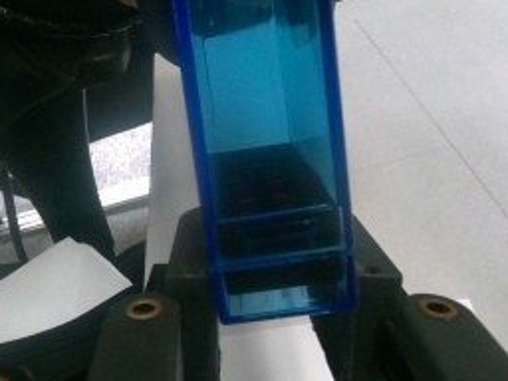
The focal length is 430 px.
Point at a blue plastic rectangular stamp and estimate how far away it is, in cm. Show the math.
Position in the image: (298, 207)
Endpoints: (193, 151), (342, 135)
Size in the image = √((342 − 193)² + (151 − 135)²) = 150 px
Actual size ≈ 2.5 cm
Distance from the camera = focal length × actual size / size in the image = 430 × 2.5 / 150 = 7.2 cm
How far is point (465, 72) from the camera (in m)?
0.304
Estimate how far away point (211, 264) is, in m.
0.077
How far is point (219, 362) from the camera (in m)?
0.089
